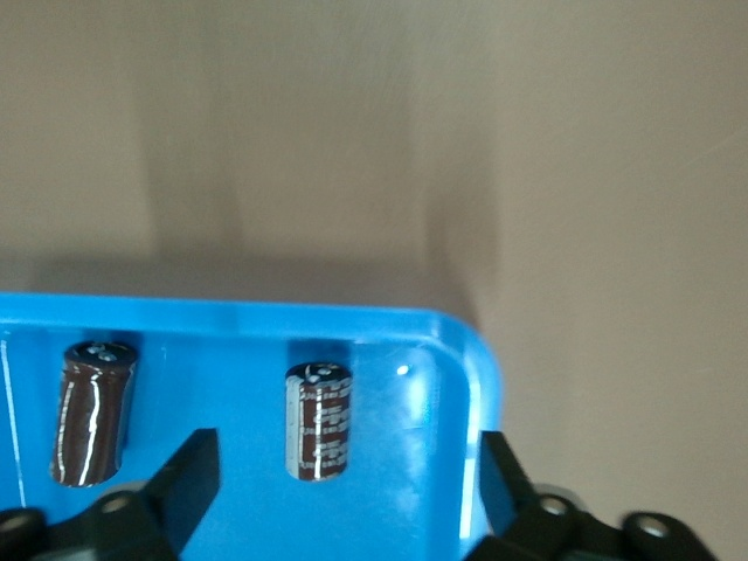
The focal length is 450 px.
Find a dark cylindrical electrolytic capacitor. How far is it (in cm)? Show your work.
Pixel: (97, 368)
Opposite edges: (84, 485), (102, 342)
Size in the image = √((102 − 84)² + (485 − 342)²) = 144 px
Actual size ≈ 6.4 cm
Depth = focal length × actual size ÷ size in the image = 450 × 6.4 ÷ 144 = 20.0 cm
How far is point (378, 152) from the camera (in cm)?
20.0
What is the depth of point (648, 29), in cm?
18.8
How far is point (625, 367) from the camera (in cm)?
21.5
